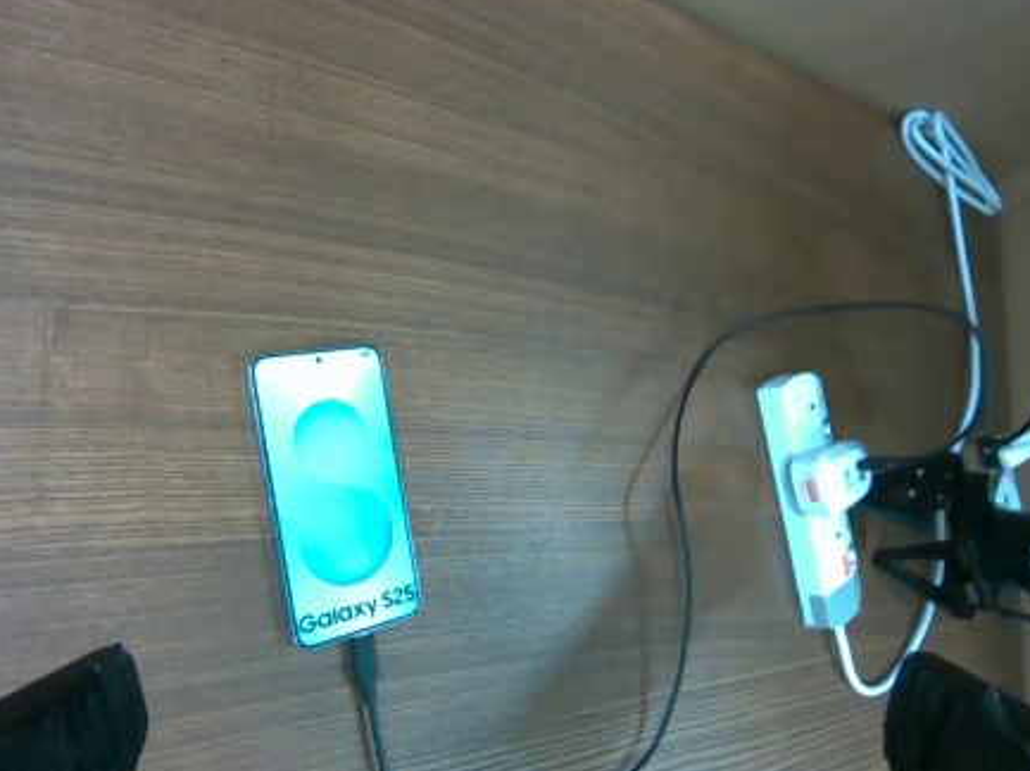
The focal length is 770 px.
The maximum extent of the phone @ (327, 439) is roughly 14.3cm.
To grasp the phone @ (327, 439), the gripper must open about 6.6cm.
